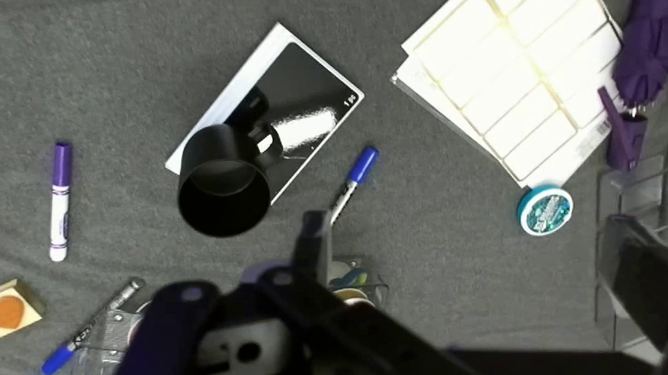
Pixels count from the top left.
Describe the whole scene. Assorted small items are spread over a dark grey surface, seen from above, including a black mug, markers, sheets of white labels and a small round teal container. A dark gripper reaches in from the bottom of the view, and a purple folded item and a clear rack sit at the right.
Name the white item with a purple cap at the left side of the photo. A purple marker
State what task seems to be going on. A gripper appears to be handling or sorting small household items on a grey surface, though the exact goal isn't clear.
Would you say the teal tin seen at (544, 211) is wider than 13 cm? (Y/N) N
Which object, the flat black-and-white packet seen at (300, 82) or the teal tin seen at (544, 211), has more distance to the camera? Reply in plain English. Farther: the teal tin
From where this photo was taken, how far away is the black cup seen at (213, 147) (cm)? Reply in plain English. Depth: 47.1 cm.
